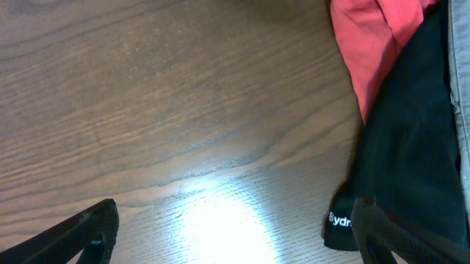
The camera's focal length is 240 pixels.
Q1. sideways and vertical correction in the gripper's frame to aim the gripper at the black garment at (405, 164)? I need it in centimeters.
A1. right by 17 cm, then down by 6 cm

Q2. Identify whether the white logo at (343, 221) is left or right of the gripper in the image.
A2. right

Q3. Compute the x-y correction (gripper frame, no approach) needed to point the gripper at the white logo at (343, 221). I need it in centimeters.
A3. right by 12 cm, then down by 12 cm

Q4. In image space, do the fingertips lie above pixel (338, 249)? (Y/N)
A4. Y

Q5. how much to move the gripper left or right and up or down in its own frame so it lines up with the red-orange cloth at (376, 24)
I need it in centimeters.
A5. right by 13 cm, then up by 7 cm

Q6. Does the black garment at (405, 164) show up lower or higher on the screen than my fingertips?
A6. higher

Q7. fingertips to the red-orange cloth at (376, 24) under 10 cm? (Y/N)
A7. N

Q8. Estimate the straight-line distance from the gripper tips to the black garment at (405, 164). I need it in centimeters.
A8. 22 cm

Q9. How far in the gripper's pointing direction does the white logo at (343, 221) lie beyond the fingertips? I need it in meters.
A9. 0.12 m

